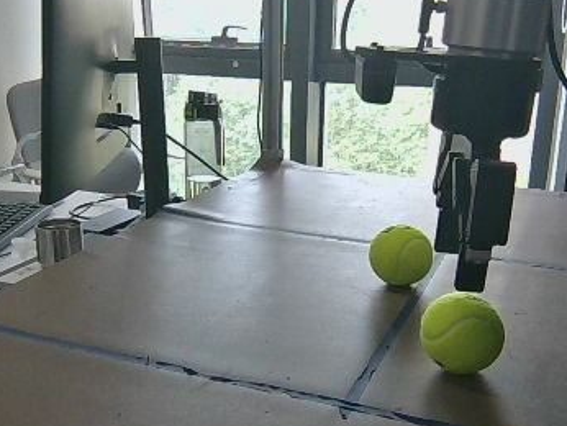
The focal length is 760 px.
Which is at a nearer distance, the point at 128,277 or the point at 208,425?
the point at 208,425

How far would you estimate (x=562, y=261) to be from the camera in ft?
3.002

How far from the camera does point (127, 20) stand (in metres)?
1.274

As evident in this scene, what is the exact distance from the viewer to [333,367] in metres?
0.634

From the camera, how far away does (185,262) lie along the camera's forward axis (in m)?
0.883

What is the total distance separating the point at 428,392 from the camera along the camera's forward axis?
23.50 inches

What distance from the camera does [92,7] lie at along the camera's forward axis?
109.8 cm

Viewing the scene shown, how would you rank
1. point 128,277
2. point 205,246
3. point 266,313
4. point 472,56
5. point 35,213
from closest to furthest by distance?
point 472,56
point 266,313
point 128,277
point 205,246
point 35,213

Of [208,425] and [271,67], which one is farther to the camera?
[271,67]

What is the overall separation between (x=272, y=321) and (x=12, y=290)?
28.0cm

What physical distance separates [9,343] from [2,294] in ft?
0.420

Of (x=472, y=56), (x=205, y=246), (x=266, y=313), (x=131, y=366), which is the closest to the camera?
(x=472, y=56)

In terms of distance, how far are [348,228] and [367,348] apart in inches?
14.44

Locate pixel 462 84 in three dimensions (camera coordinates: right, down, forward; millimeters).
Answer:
(127, -91, 547)

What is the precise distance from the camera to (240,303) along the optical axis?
765 mm

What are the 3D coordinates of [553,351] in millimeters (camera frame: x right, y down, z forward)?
(239, 123, 674)

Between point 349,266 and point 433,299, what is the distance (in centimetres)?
12.4

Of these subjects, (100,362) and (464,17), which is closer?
(464,17)

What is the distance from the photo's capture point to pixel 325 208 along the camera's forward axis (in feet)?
3.700

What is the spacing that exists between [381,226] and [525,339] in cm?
36.6

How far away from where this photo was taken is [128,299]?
30.51 inches

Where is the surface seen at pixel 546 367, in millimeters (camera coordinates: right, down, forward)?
(223, 131, 642)

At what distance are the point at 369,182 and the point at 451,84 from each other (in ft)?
2.453
